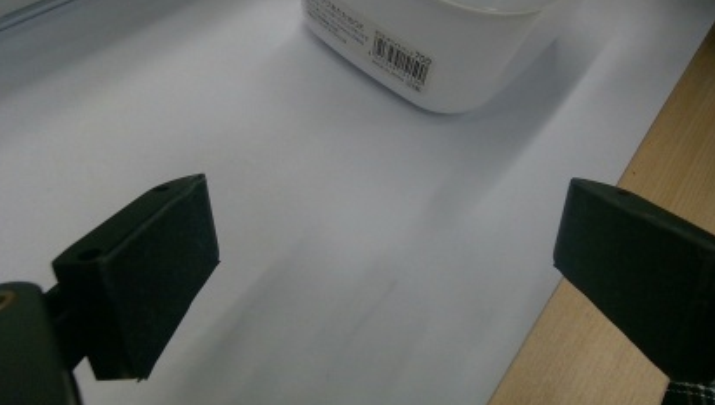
> The point at (441, 160) vs the point at (529, 346), which is nearer the lens?
The point at (529, 346)
> The point at (119, 30) vs the point at (442, 188), which is nearer the lens?
The point at (442, 188)
> The point at (653, 13) vs the box @ (427, 46), which is nearer the lens?
The box @ (427, 46)
> distance from the box @ (427, 46) to the point at (432, 86)?
2 centimetres
> What's the distance to the point at (432, 86) from the camera position?
15 centimetres
> Measure how far the point at (653, 13) and the point at (529, 346) are from each other.
22 centimetres
